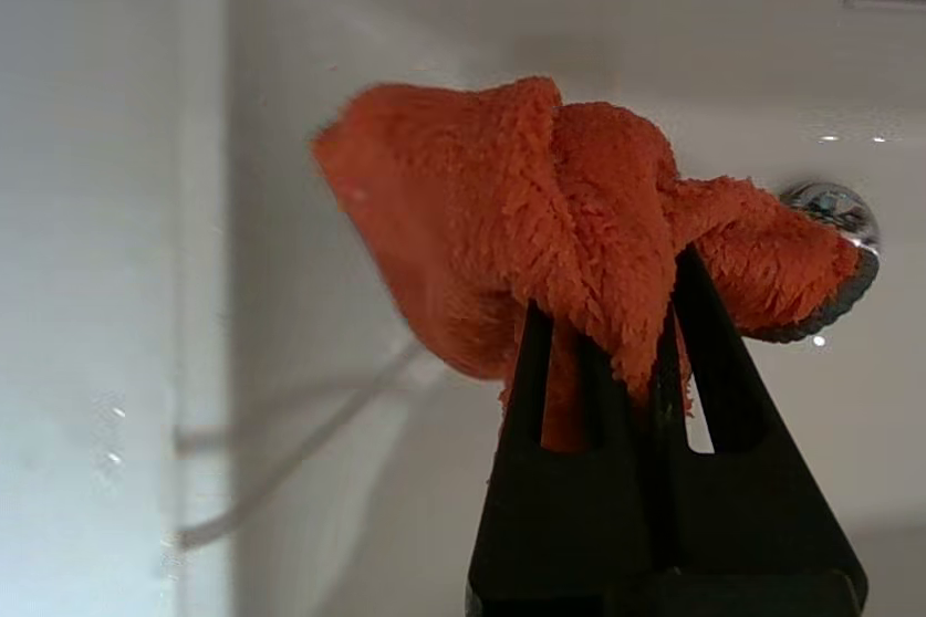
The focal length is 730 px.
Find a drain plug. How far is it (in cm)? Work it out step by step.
Location: (835, 204)
Edge pixels: (796, 184), (879, 232)
Size in pixels = sqrt((879 - 796)**2 + (232 - 184)**2) = 96 px
Actual size ~ 5.7 cm
Distance = focal length * actual size / size in pixels = 730 * 5.7 / 96 = 43.3 cm
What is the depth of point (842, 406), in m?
0.406
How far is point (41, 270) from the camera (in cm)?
27.8
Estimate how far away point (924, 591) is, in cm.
38.8
